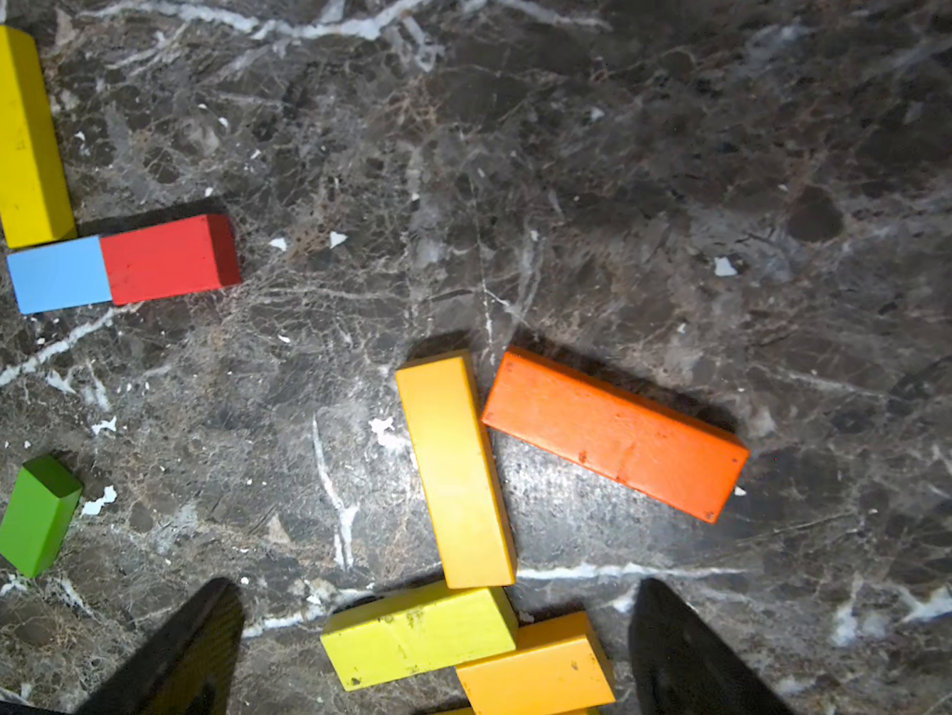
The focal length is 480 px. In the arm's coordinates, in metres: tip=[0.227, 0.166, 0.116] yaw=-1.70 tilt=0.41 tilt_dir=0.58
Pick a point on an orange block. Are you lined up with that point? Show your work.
Orange block: pixel (648, 446)
Spot straight below the gripper: (500, 426)
Offset right in the picture: about 0.052 m
Offset up in the picture: about -0.002 m
Picture right, in the arm's axes = (cos(yaw), sin(yaw)) = (cos(-1.70), sin(-1.70)) = (-0.129, -0.992)
Picture up, in the arm's axes = (-sin(yaw), cos(yaw)) = (0.992, -0.129)
Move = offset right * picture right + offset up * picture up = 0.052 * (-0.129, -0.992) + (-0.002) * (0.992, -0.129) = (-0.009, -0.051) m
New position = tip + move = (0.227, 0.166) + (-0.009, -0.051) = (0.218, 0.115) m
Distance to move = sqrt((-0.009)^2 + (-0.051)^2) = 0.052 m
Lined up (within 0.02 m)? 0.052 >= 0.02, so no
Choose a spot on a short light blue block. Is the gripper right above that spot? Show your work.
Short light blue block: pixel (60, 278)
Spot straight below the gripper: (500, 426)
Offset right in the picture: about -0.207 m
Offset up in the picture: about 0.047 m
Picture right, in the arm's axes = (cos(yaw), sin(yaw)) = (cos(-1.70), sin(-1.70)) = (-0.129, -0.992)
Picture up, in the arm's axes = (-sin(yaw), cos(yaw)) = (0.992, -0.129)
Move = offset right * picture right + offset up * picture up = -0.207 * (-0.129, -0.992) + 0.047 * (0.992, -0.129) = (0.073, 0.199) m
New position = tip + move = (0.227, 0.166) + (0.073, 0.199) = (0.300, 0.365) m
Distance to move = sqrt(0.073^2 + 0.199^2) = 0.212 m
Lined up (within 0.02 m)? 0.212 >= 0.02, so no
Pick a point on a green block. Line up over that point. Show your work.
Green block: pixel (46, 494)
Spot straight below the gripper: (500, 426)
Offset right in the picture: about -0.237 m
Offset up in the picture: about -0.060 m
Picture right, in the arm's axes = (cos(yaw), sin(yaw)) = (cos(-1.70), sin(-1.70)) = (-0.129, -0.992)
Picture up, in the arm's axes = (-sin(yaw), cos(yaw)) = (0.992, -0.129)
Move = offset right * picture right + offset up * picture up = -0.237 * (-0.129, -0.992) + (-0.060) * (0.992, -0.129) = (-0.029, 0.243) m
New position = tip + move = (0.227, 0.166) + (-0.029, 0.243) = (0.198, 0.409) m
Distance to move = sqrt((-0.029)^2 + 0.243^2) = 0.245 m
Lined up to begin with (within 0.02 m)? 0.245 >= 0.02, so no
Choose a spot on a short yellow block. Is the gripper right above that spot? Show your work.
Short yellow block: pixel (430, 627)
Spot straight below the gripper: (500, 426)
Offset right in the picture: about -0.028 m
Offset up in the picture: about -0.088 m
Picture right, in the arm's axes = (cos(yaw), sin(yaw)) = (cos(-1.70), sin(-1.70)) = (-0.129, -0.992)
Picture up, in the arm's axes = (-sin(yaw), cos(yaw)) = (0.992, -0.129)
Move = offset right * picture right + offset up * picture up = -0.028 * (-0.129, -0.992) + (-0.088) * (0.992, -0.129) = (-0.084, 0.039) m
New position = tip + move = (0.227, 0.166) + (-0.084, 0.039) = (0.143, 0.205) m
Distance to move = sqrt((-0.084)^2 + 0.039^2) = 0.093 m
Lined up (within 0.02 m)? 0.093 >= 0.02, so no
